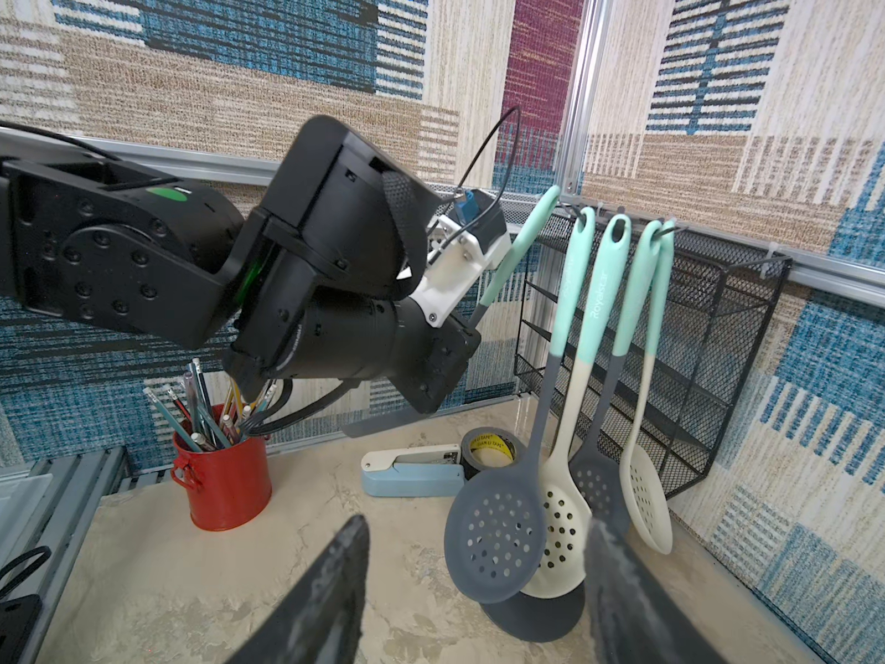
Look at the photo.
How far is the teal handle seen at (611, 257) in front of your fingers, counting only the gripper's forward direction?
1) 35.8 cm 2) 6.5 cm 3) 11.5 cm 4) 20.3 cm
4) 20.3 cm
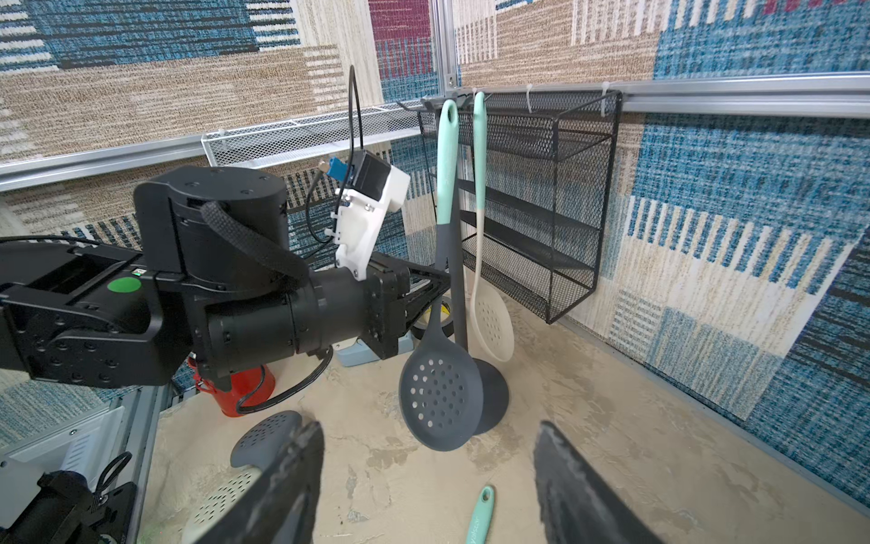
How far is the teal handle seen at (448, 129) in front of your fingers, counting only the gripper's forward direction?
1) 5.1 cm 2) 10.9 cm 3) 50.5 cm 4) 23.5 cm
4) 23.5 cm
